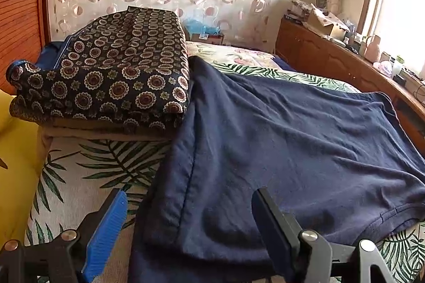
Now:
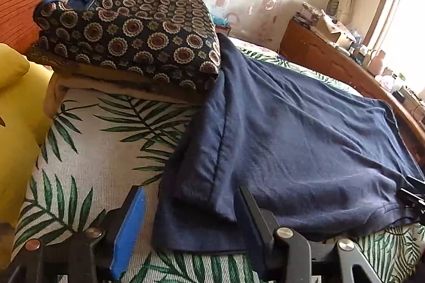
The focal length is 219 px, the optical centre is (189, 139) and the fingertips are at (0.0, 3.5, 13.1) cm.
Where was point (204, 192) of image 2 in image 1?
[170, 236]
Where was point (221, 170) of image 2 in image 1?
[187, 213]
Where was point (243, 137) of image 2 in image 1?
[216, 170]
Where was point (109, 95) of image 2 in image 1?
[89, 141]
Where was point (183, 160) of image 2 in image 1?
[150, 209]
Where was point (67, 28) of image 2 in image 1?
[36, 88]
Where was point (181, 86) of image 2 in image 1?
[151, 127]
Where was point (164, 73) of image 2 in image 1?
[132, 118]
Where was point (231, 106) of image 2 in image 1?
[201, 142]
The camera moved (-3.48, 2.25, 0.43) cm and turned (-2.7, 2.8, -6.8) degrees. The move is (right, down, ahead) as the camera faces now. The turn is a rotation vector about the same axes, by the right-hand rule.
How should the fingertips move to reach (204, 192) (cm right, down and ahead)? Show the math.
Same point in image 1: (170, 236)
Lens distortion: small
Without the rotation = (170, 236) rotated by (2.7, -2.8, 6.8) degrees = (149, 221)
Parallax in x = 149 - 204 = -55 px
Pixels from centre = 149 - 189 = -40 px
Depth = (focal length · move right - pixels from centre · move ahead) / parallax = (219 · (-3.48) - (-40) · 0.43) / (-55) = (-762.12 - (-17.2)) / (-55) = -744.92 / (-55) = 13.5 cm
Right of the camera = (x - centre x) · depth / focal length = (204 - 189) · 13.5 / 219 = 0.9 cm
Down from the camera = (y - centre y) · depth / focal length = (192 - 139) · 13.5 / 219 = 3.3 cm
Offset = (right, down, depth) - fingertips = (0.9, 3.3, 13.5) - (0.0, 3.5, 13.1) = (0.9, -0.2, 0.4) cm
Would closing now pinch that exact spot? yes
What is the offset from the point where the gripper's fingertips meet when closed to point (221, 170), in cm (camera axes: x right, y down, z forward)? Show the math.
Same point in image 1: (187, 213)
Lens distortion: small
Without the rotation = (187, 213) rotated by (2.7, -2.8, 6.8) degrees = (168, 200)
Parallax in x = 168 - 221 = -53 px
Pixels from centre = 168 - 189 = -21 px
Depth = (focal length · move right - pixels from centre · move ahead) / parallax = (219 · (-3.48) - (-21) · 0.43) / (-53) = (-762.12 - (-9.03)) / (-53) = -753.09 / (-53) = 14.2 cm
Right of the camera = (x - centre x) · depth / focal length = (221 - 189) · 14.2 / 219 = 2.1 cm
Down from the camera = (y - centre y) · depth / focal length = (170 - 139) · 14.2 / 219 = 2.0 cm
Offset = (right, down, depth) - fingertips = (2.1, 2.0, 14.2) - (0.0, 3.5, 13.1) = (2.1, -1.5, 1.1) cm
Would closing now pinch that exact spot? maybe
